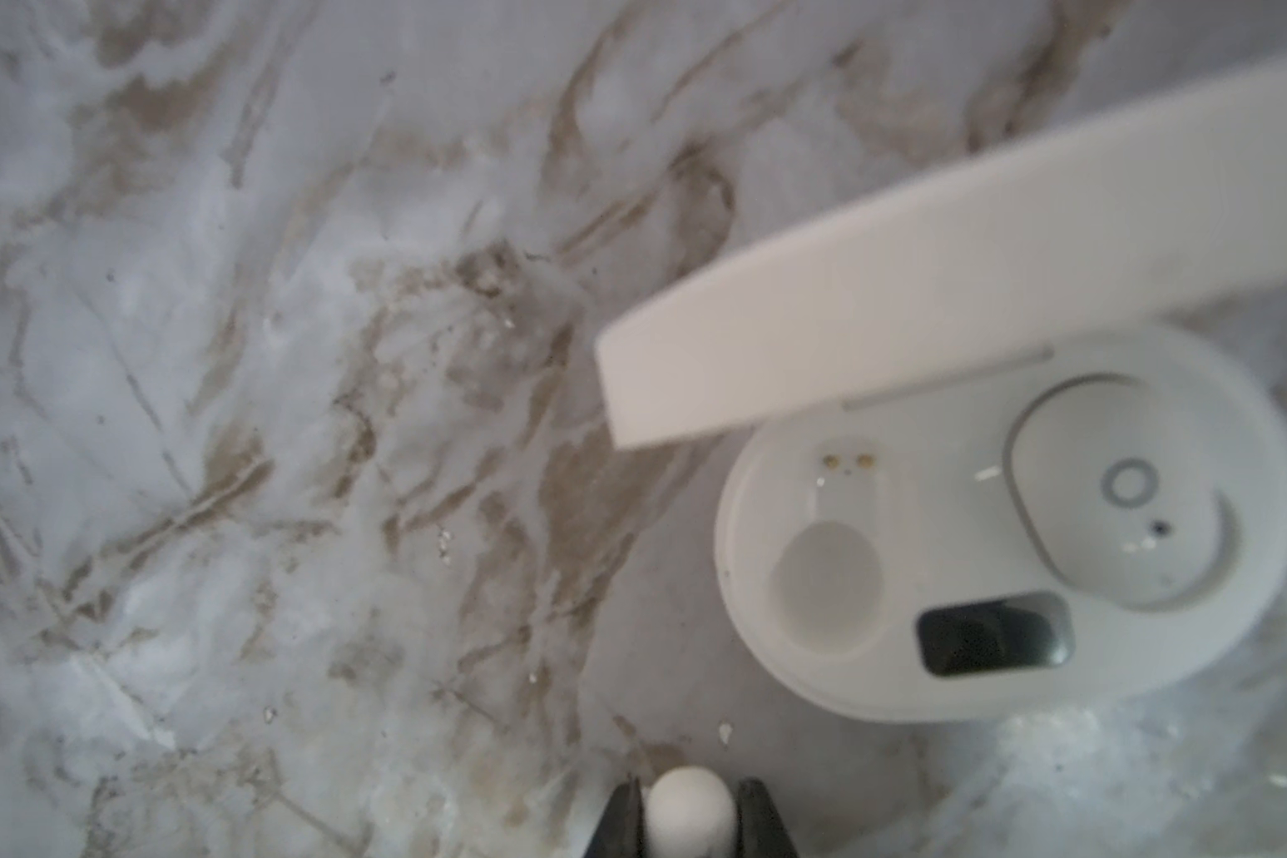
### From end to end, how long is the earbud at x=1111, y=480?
About 0.9 inches, I think.

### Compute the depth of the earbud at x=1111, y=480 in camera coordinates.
The earbud at x=1111, y=480 sits about 2.1 inches away.

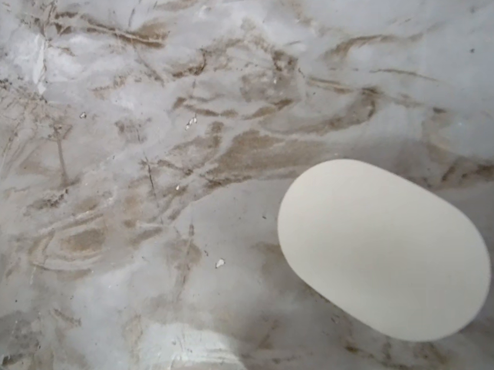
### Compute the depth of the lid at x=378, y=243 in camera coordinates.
The lid at x=378, y=243 sits about 4.6 inches away.

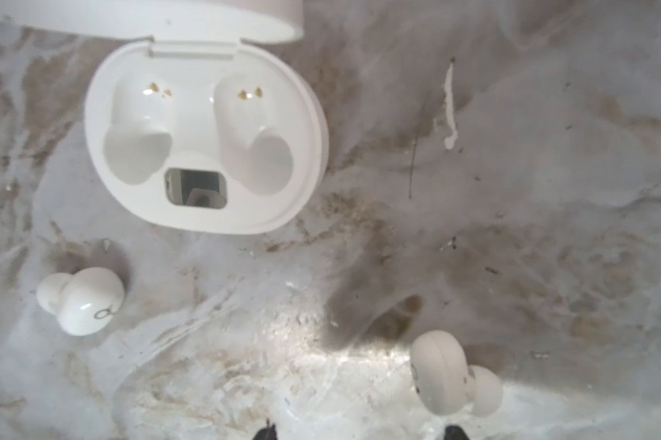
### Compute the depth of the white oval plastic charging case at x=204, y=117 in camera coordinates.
The white oval plastic charging case at x=204, y=117 sits about 3.3 inches away.

